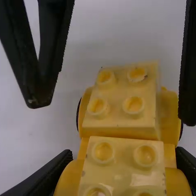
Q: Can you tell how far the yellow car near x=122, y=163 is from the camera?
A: about 63 mm
